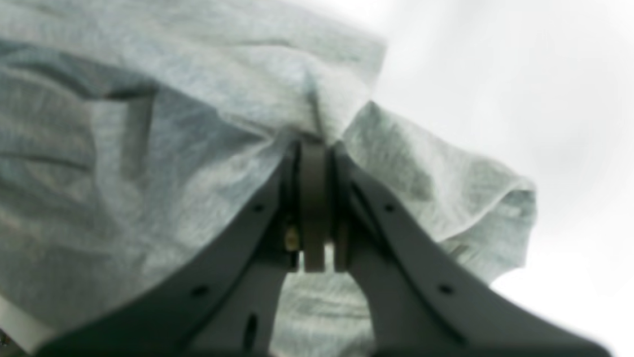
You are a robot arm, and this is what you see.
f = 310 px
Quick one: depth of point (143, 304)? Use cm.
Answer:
Roughly 5.5 cm.
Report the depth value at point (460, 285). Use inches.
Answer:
2.3 in.
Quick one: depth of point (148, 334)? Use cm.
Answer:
It's roughly 4.9 cm from the lens.
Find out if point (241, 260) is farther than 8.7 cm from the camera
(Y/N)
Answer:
N
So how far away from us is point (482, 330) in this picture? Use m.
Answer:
The depth is 0.049 m.
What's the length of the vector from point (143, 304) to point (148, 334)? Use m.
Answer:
It's about 0.007 m.
